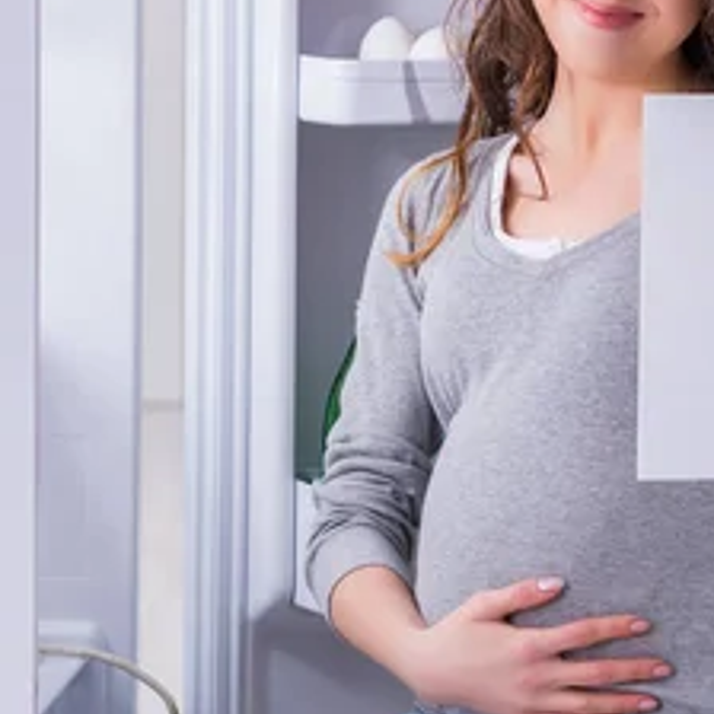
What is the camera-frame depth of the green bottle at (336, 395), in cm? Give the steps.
Edge pixels: (349, 344), (321, 466)
Physical size across the line of sight ≈ 10.7 cm
Size in the image = √((349 - 321)² + (466 - 344)²) = 125 px
Focal length ≈ 4520 px
Depth = focal length × physical size / size in the image = 4520 × 10.7 / 125 = 386.9 cm
